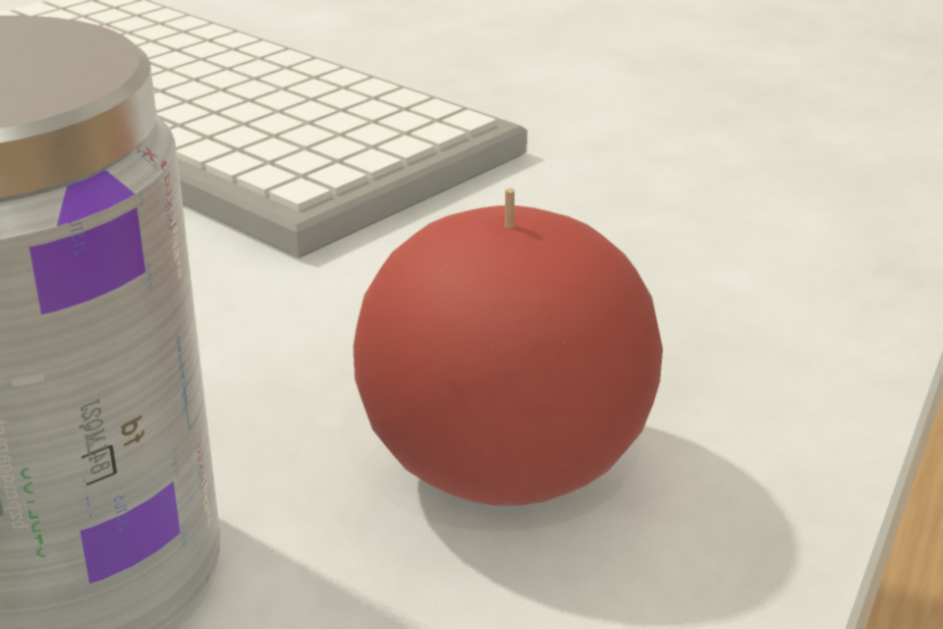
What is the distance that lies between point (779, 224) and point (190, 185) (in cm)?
22.9

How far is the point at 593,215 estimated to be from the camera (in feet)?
1.768

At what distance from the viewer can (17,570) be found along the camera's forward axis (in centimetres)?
30.2

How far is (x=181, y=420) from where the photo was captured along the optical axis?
0.316 m

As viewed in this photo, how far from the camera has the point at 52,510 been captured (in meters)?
0.297

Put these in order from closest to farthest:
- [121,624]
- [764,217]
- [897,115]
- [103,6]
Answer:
1. [121,624]
2. [764,217]
3. [897,115]
4. [103,6]

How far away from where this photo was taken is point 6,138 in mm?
260

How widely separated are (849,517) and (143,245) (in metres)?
0.205

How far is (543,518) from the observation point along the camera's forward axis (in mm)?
376

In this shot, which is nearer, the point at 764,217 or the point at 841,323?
the point at 841,323

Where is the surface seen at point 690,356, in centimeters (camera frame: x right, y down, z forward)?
(7.1, 1.4, 44.9)

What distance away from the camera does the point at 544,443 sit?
0.342 meters

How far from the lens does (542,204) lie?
0.547 meters

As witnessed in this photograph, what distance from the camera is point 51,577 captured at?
305 millimetres

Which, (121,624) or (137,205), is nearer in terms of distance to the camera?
(137,205)

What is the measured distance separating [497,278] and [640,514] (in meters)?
0.083

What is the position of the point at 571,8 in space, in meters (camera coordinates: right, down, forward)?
(0.055, -0.170, 0.766)

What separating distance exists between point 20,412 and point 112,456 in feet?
0.080

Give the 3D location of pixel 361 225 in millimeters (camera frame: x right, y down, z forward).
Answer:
(-42, -34, 525)

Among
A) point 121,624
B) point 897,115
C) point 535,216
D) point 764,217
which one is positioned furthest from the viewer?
point 897,115

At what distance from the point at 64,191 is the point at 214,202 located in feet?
0.845

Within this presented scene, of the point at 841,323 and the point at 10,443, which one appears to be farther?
the point at 841,323

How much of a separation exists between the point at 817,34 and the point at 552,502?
1.408 ft
